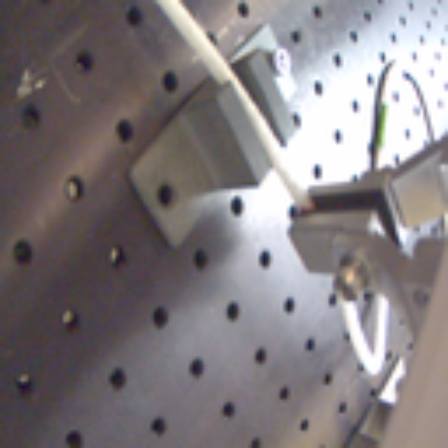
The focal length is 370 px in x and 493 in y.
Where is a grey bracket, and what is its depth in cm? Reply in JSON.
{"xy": [211, 145], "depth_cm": 13.7}
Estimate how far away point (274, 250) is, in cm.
17.3
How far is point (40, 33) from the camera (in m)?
0.110
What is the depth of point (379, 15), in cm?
22.6
